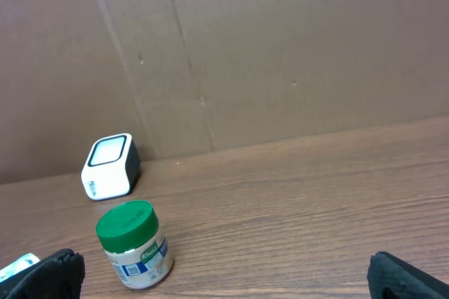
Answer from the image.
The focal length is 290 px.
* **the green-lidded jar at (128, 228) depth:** 0.306 m.
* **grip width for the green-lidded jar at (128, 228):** 0.062 m.
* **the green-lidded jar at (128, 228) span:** 0.101 m.
